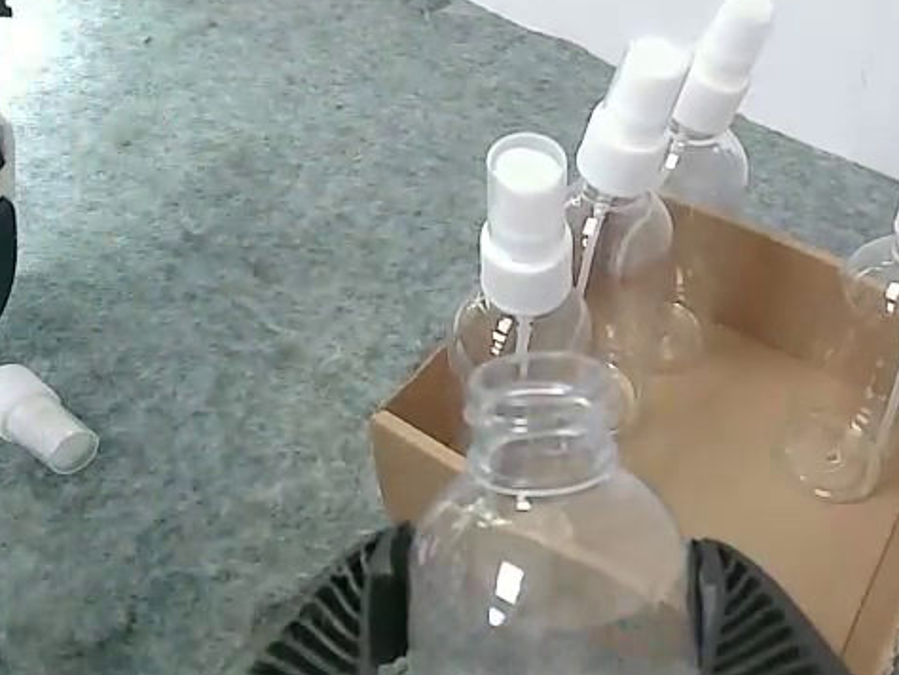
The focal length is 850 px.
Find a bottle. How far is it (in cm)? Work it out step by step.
Position in the image: (550, 628)
Endpoints: (410, 595), (685, 595)
Apparent size = 685 - 410 = 275 px
Actual size ≈ 4.2 cm
Depth = focal length × actual size / apparent size = 850 × 4.2 / 275 = 13.0 cm
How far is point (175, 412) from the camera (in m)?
0.365
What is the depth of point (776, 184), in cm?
52.2
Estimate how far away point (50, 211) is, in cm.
43.2
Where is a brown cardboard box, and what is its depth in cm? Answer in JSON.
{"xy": [854, 562], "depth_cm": 36.1}
